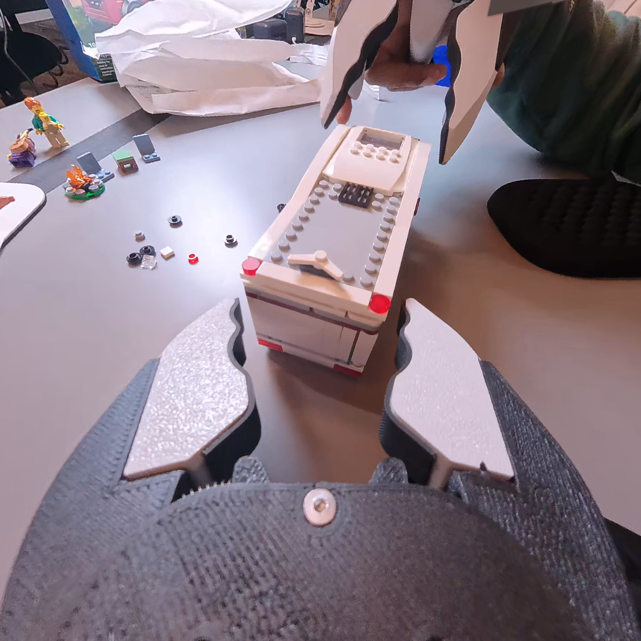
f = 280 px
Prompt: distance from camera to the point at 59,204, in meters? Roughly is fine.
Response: The depth is 0.25 meters.

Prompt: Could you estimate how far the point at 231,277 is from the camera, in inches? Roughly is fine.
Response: I'd say 8 inches.

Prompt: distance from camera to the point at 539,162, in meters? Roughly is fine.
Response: The point at 539,162 sits about 0.35 meters away.

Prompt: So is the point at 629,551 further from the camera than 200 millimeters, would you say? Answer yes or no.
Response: No.

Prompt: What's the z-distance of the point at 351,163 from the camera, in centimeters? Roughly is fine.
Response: Maybe 16 centimeters.

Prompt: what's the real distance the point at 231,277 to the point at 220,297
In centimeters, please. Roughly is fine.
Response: My estimate is 2 centimeters.

